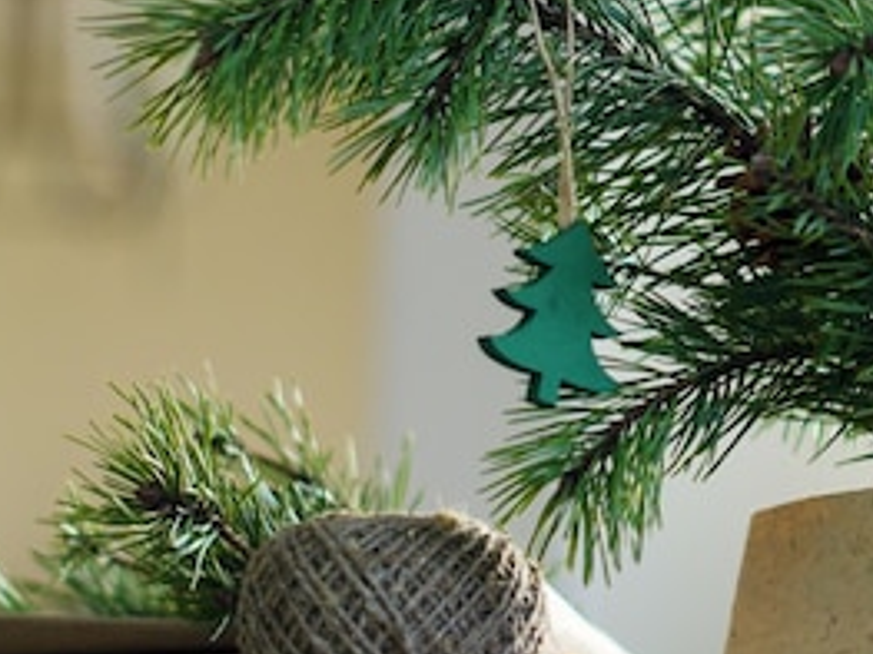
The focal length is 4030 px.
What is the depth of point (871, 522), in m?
1.112
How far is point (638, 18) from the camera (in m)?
1.183
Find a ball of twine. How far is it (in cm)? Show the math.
Location: (390, 622)
Edge pixels: (234, 622), (542, 625)
Size in the image = √((542 − 234)² + (625 − 622)²) = 308 px
Physical size ≈ 8.6 cm
Depth = focal length × physical size / size in the image = 4030 × 8.6 / 308 = 112.5 cm
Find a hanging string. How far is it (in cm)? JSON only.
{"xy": [559, 81], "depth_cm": 114.7}
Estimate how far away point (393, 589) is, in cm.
112.2
